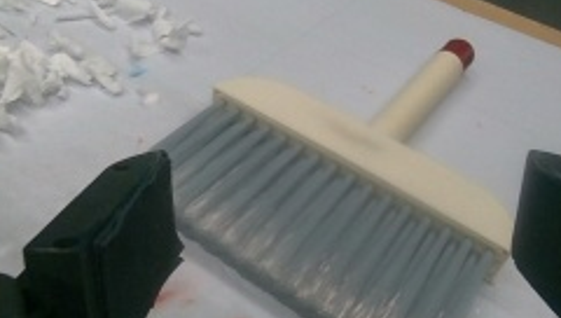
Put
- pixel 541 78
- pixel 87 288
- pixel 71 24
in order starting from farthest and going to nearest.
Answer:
pixel 541 78 → pixel 71 24 → pixel 87 288

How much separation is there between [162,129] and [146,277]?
0.185 meters

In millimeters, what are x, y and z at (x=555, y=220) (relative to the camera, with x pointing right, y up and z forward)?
(48, -11, 85)

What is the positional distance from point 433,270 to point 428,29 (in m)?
0.250

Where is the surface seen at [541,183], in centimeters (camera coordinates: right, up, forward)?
(4.7, -0.4, 8.8)

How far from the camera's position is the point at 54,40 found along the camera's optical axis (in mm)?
305

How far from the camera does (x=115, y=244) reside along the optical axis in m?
0.073

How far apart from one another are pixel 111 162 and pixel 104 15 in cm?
14.0

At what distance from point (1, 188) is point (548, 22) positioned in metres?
1.699

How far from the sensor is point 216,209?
22.3 centimetres

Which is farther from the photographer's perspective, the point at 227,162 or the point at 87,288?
the point at 227,162

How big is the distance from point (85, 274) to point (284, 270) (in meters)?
0.141

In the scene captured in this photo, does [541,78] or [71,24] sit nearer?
[71,24]

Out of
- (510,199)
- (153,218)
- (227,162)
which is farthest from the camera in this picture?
(510,199)

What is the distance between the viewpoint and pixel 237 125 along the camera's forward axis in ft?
0.863

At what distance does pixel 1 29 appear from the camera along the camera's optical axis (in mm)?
305

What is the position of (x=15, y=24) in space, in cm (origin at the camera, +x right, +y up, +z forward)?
(-15.8, 8.0, 31.2)

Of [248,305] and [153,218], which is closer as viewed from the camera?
[153,218]

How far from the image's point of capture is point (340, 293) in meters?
0.197

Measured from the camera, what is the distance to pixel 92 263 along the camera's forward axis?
0.223ft

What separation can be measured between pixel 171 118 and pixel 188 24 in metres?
0.102

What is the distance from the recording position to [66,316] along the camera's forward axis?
68mm

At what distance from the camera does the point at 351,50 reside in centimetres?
35.7
